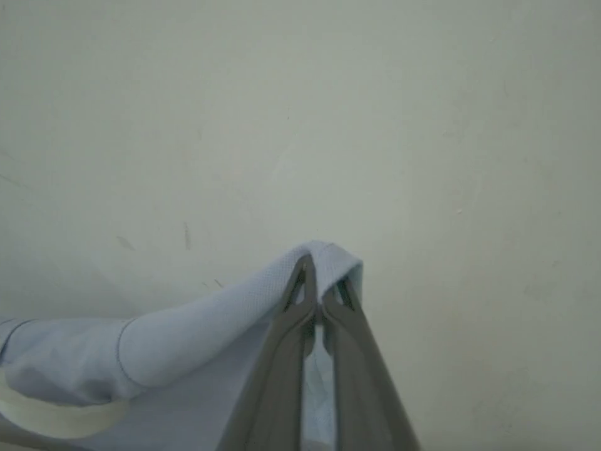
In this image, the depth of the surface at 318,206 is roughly 214 mm.
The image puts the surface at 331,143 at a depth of 194 mm.
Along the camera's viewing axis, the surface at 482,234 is 194 mm out.
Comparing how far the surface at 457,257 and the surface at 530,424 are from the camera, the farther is the surface at 530,424.
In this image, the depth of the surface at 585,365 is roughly 214 mm.
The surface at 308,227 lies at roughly 221 mm from the camera.
